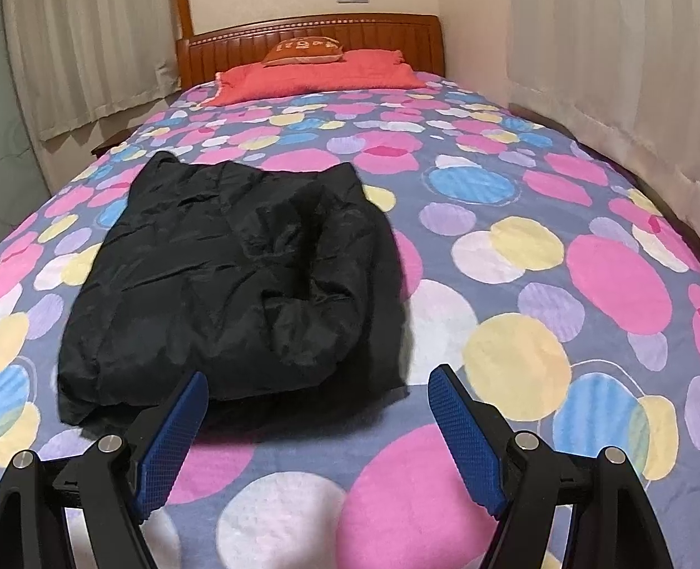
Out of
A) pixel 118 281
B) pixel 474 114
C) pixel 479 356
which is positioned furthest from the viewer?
pixel 474 114

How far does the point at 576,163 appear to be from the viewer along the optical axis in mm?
604

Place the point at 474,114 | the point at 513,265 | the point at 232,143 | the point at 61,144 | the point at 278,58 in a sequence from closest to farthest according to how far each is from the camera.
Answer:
1. the point at 513,265
2. the point at 232,143
3. the point at 474,114
4. the point at 278,58
5. the point at 61,144

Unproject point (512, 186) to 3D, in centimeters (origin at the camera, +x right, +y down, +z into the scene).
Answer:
(27.2, -16.0, 50.5)

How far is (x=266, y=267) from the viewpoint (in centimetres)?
23.3

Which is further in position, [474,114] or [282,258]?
[474,114]

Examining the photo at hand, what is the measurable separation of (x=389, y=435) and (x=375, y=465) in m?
0.03

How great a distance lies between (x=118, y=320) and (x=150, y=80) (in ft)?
6.68

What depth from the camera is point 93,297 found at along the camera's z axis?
0.22 metres

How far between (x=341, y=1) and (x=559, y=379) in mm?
1998

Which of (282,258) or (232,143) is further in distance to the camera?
(232,143)

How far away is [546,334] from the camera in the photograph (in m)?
0.29

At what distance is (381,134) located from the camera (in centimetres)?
70.1

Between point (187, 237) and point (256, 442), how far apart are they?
16.6cm

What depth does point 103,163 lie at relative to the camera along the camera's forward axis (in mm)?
806

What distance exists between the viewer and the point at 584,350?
0.873ft

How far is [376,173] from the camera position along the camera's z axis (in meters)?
0.56

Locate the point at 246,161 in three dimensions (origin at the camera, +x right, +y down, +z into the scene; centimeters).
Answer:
(-20.9, -25.4, 64.4)

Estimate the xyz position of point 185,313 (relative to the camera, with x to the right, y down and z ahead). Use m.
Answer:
(-0.095, 0.017, 0.182)

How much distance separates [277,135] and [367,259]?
62.9 cm

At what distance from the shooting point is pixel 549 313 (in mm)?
303

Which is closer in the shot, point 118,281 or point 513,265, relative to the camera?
point 118,281

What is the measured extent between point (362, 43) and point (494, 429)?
6.402ft
